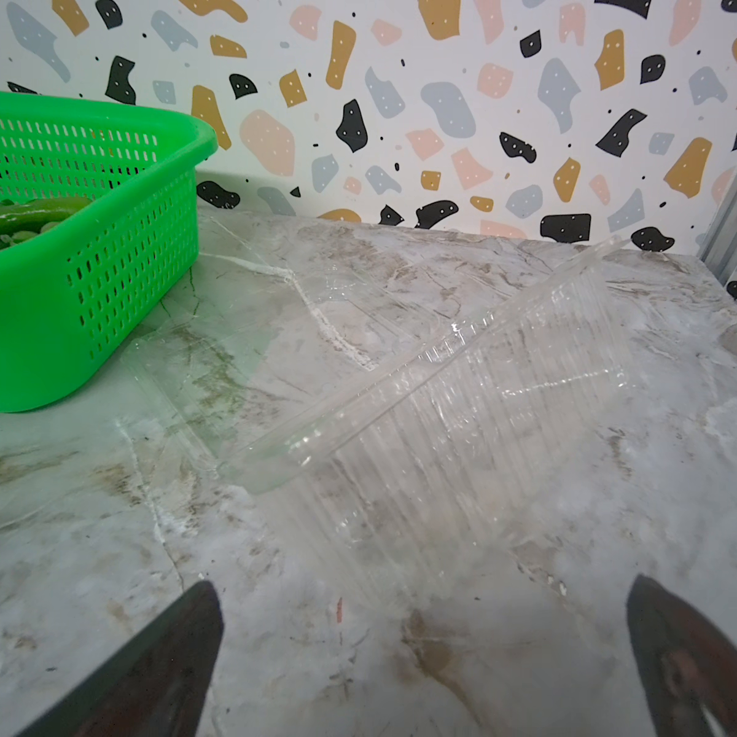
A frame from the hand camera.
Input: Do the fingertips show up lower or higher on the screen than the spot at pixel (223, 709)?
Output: higher
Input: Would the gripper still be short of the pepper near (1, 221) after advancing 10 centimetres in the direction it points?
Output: yes
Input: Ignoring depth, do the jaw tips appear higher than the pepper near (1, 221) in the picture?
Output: no
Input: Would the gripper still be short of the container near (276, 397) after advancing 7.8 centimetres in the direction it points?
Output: yes
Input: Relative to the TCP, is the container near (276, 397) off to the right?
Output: no
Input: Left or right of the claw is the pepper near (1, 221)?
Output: left
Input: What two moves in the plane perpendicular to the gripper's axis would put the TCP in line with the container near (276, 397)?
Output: 9.4 centimetres to the left, 4.3 centimetres down
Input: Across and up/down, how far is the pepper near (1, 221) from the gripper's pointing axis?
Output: 29.0 centimetres to the left, 4.5 centimetres up
